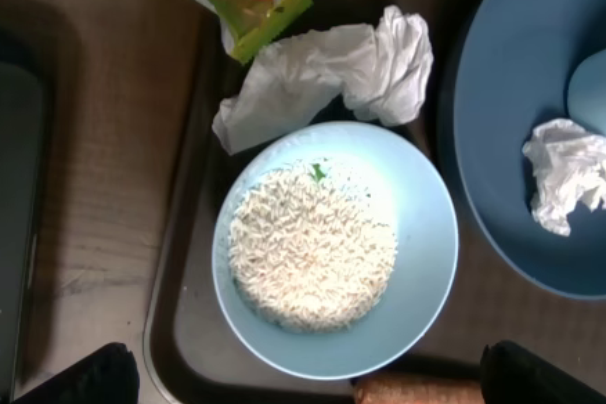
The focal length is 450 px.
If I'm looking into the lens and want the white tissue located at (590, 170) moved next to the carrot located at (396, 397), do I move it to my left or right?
Right
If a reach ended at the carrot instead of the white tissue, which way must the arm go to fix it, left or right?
Right
